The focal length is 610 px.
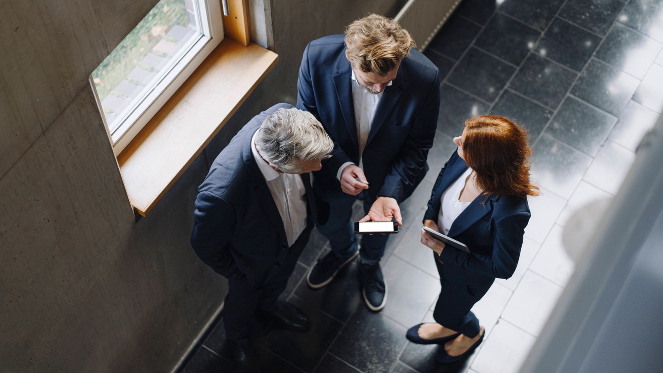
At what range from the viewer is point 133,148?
2.65 metres

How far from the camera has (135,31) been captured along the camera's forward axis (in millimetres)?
2514

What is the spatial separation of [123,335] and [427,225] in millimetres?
1589

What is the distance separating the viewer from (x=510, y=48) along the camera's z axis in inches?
205

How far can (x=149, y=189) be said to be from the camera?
255 centimetres

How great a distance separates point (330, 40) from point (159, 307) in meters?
1.65

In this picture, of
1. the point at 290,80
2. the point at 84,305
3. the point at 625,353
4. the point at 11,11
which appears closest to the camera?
the point at 625,353

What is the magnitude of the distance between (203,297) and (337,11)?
6.12ft

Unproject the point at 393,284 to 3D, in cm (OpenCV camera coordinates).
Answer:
(42, 65, 409)

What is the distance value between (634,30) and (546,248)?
93.4 inches

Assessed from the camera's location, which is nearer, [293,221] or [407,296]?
[293,221]

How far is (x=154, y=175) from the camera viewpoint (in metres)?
2.58

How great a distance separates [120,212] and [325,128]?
1.05 metres

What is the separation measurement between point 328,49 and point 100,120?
3.60 feet

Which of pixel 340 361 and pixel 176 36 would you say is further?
pixel 340 361

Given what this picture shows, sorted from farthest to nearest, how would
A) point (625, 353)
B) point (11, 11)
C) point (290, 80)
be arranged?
1. point (290, 80)
2. point (11, 11)
3. point (625, 353)

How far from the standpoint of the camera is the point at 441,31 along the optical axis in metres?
5.30

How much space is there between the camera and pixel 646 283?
525 millimetres

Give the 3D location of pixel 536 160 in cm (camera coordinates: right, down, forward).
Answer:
(155, -20, 464)

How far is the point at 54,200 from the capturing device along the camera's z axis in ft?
6.88

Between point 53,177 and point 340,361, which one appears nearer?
point 53,177

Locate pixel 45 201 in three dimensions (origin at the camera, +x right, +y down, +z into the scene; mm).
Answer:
(-961, 52, 2059)

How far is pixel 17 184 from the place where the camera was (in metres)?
1.90
